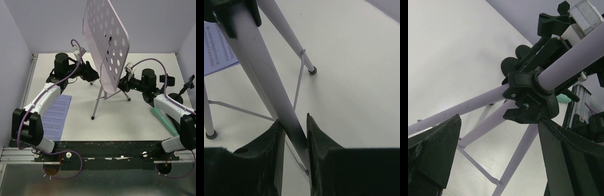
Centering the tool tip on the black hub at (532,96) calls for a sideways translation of 0.03 meters right.
